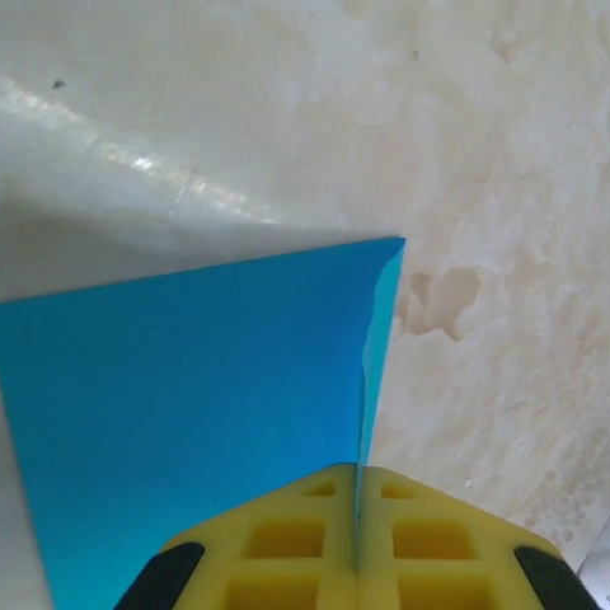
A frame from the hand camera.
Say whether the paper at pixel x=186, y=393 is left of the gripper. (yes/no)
Yes

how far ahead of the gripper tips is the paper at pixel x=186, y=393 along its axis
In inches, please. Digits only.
0.9

